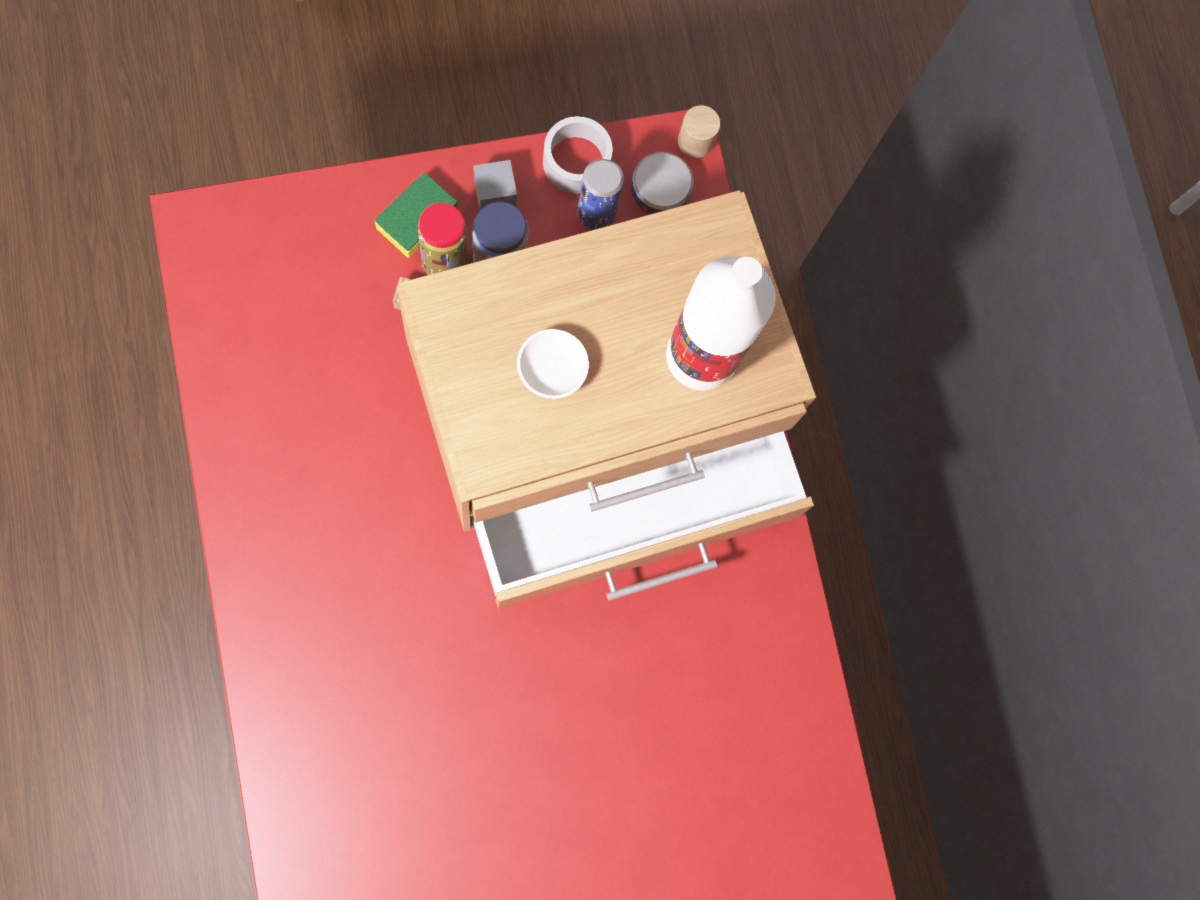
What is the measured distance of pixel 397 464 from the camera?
1942mm

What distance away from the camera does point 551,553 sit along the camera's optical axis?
1.921 meters

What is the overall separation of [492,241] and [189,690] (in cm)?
128.1

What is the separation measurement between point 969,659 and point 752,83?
133.2 cm

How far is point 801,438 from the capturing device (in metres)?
2.927

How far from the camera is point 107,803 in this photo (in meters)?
2.682

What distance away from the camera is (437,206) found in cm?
186.5

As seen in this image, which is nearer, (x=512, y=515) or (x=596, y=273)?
(x=596, y=273)

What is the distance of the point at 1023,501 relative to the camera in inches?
81.66

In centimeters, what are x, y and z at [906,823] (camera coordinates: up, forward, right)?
(-71.2, 278.5, 58.4)

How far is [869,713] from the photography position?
2824mm

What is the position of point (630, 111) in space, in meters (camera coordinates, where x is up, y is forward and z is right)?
(0.705, 3.046, 0.064)

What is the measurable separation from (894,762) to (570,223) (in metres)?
1.345

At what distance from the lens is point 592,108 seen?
3.041 m

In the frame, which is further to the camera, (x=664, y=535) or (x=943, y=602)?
(x=943, y=602)

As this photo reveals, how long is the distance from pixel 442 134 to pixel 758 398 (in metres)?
1.466

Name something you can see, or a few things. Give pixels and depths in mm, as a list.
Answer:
- can (600, 194): 1902 mm

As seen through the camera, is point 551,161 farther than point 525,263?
Yes
